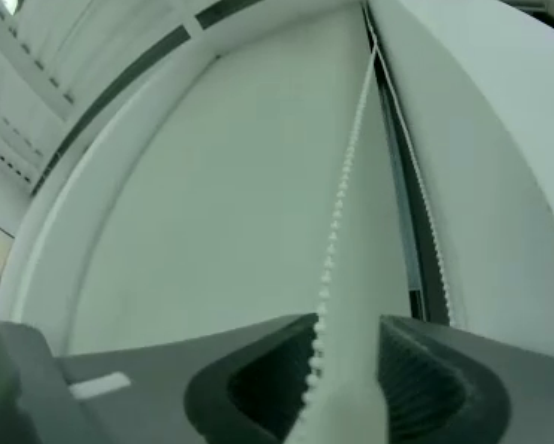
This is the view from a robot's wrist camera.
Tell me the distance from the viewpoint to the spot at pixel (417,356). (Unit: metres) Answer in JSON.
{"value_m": 0.06}

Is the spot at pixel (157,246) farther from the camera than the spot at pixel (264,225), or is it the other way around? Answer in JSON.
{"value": "spot at pixel (157,246)"}

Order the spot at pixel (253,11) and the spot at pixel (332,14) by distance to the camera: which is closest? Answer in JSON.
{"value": "spot at pixel (332,14)"}

